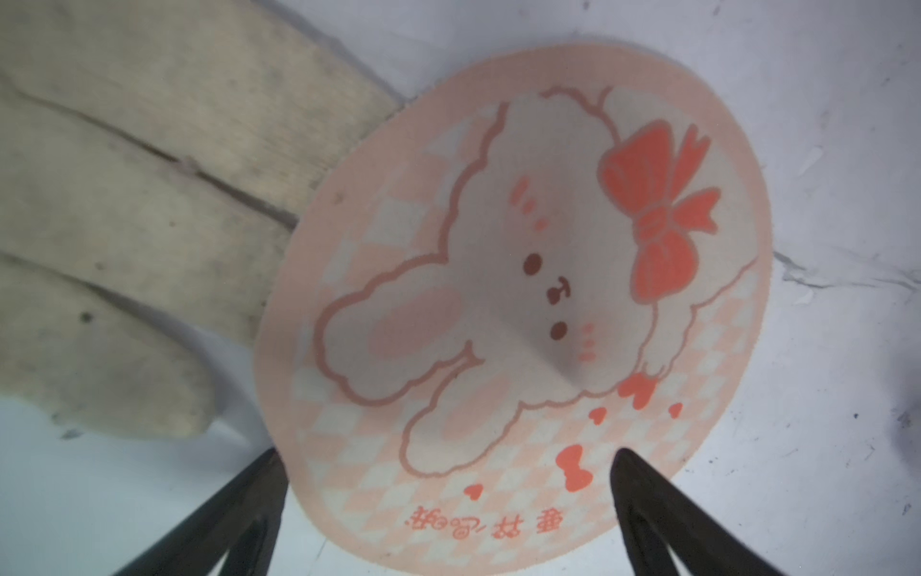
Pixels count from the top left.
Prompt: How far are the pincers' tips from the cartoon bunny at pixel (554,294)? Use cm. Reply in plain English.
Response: Straight-line range from the fingertips to the cartoon bunny at pixel (554,294): 5.6 cm.

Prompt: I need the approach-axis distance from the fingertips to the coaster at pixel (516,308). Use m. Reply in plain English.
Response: The fingertips would draw level with the coaster at pixel (516,308) after a forward move of 0.018 m.

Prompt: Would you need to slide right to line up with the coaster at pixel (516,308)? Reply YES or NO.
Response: YES

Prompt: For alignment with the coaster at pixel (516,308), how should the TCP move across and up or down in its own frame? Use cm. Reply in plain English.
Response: To line the gripper up with the coaster at pixel (516,308) in its own frame, it should move 1.8 cm to the right and 4.0 cm up.

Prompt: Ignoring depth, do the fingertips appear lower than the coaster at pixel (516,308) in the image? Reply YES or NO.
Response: YES.

